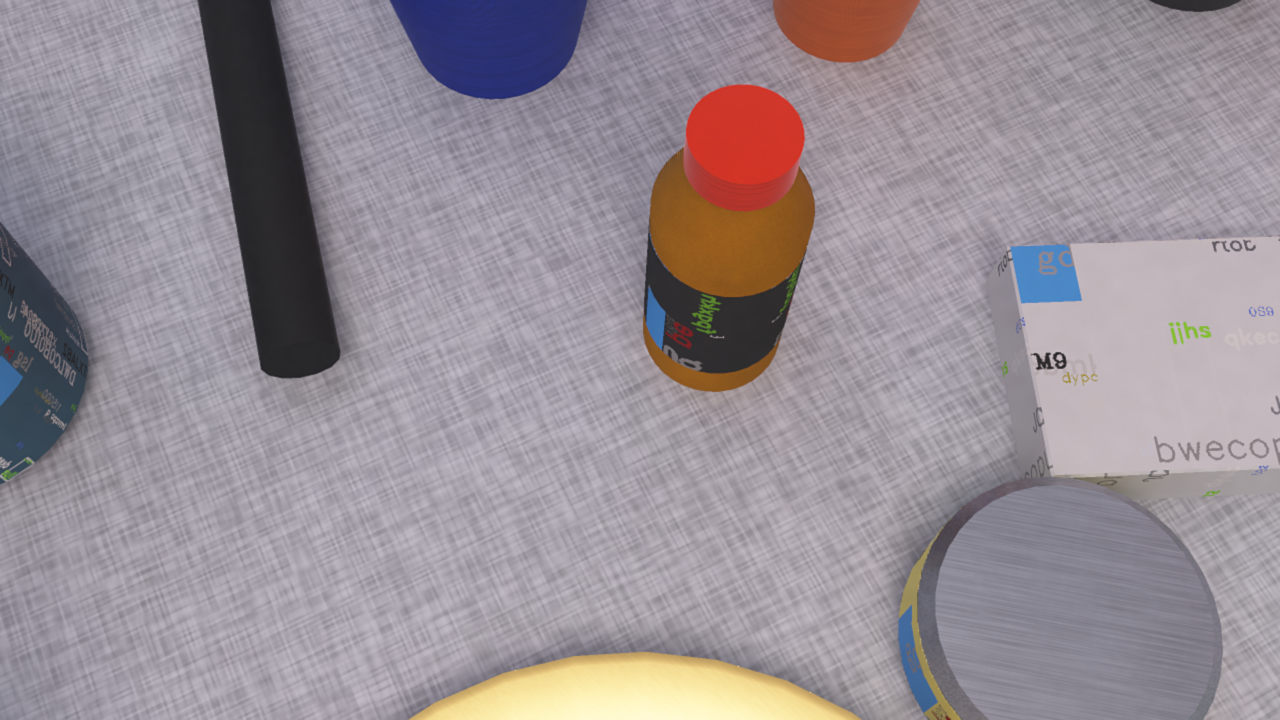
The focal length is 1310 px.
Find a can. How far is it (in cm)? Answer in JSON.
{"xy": [1059, 611], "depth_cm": 36.3}
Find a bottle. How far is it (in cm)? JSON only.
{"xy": [727, 240], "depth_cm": 34.5}
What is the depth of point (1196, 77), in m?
0.481
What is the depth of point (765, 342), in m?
0.402
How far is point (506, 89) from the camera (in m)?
0.463
